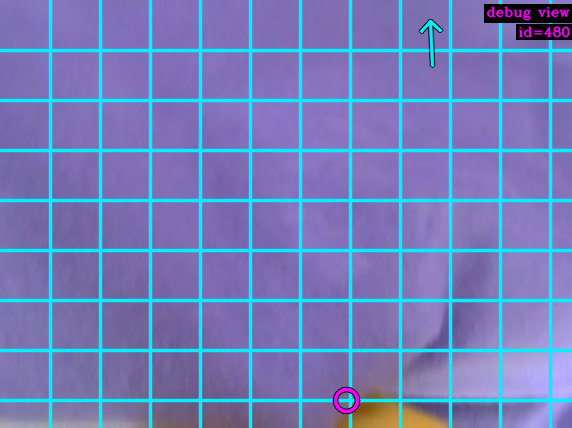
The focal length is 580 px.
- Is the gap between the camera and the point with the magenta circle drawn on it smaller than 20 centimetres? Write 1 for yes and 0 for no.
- 1
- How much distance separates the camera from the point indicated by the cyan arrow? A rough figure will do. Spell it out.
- Sixteen centimetres
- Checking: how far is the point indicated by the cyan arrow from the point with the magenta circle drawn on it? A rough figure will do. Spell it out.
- Twelve centimetres
